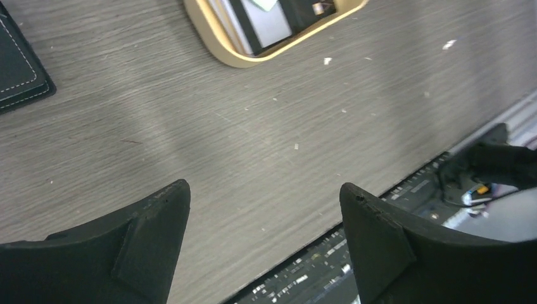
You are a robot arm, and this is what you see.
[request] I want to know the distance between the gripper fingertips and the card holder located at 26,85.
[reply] ~0.175 metres.
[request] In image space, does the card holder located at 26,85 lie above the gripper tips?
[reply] Yes.
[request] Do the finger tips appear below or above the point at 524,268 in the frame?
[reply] Above.
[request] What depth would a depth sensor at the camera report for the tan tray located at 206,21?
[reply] ~0.214 metres.
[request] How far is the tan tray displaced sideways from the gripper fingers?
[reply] 0.047 metres left.
